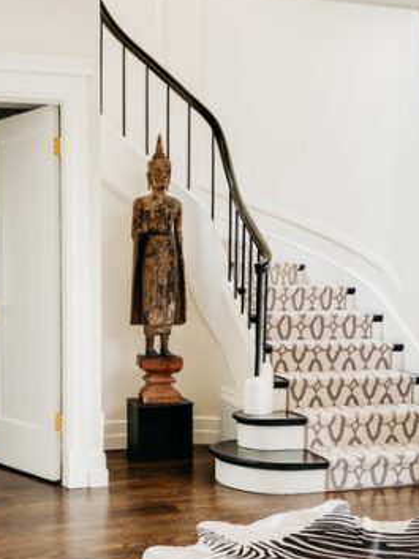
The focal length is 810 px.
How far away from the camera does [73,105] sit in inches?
176

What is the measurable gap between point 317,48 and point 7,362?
368cm

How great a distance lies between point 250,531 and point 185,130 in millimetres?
3606

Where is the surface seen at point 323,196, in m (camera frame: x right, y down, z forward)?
(0.93, -0.68, 6.65)

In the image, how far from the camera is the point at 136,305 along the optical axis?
510cm

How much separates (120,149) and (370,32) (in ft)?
8.00

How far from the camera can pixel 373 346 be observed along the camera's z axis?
5.53 m

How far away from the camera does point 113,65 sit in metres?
6.12

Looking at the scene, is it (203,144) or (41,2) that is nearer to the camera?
(41,2)

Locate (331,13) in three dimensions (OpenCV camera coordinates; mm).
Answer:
(995, -2181, 6664)

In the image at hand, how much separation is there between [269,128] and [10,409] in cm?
319

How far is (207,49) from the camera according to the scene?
21.3 feet

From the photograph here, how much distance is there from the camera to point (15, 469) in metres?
4.78

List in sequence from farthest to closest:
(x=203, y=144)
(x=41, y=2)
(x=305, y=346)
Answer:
(x=203, y=144), (x=305, y=346), (x=41, y=2)

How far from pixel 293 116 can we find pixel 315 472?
3352 millimetres

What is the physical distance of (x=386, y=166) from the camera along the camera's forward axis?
21.5 feet

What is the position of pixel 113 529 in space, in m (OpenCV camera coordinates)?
(-0.44, 1.13, 3.63)

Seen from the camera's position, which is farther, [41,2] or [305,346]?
[305,346]

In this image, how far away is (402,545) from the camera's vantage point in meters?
3.43

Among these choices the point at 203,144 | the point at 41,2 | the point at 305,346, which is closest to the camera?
the point at 41,2

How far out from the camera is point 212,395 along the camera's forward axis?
5.65 m

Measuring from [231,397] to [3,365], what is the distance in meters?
1.51

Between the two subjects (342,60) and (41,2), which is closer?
(41,2)
